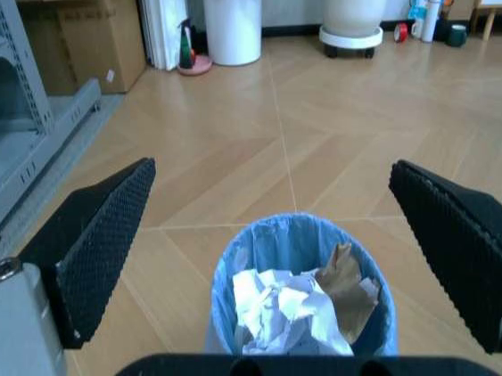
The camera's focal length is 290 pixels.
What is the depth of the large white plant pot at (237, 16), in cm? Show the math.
True size ≈ 33.3 cm
Endpoints: (205, 18), (260, 16)
Apparent size = √((260 - 205)² + (18 - 16)²) = 55 px
Depth = focal length × true size / apparent size = 290 × 33.3 / 55 = 175.6 cm
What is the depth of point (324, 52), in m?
1.91
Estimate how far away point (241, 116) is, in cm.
132.7
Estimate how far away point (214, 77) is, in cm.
167.6
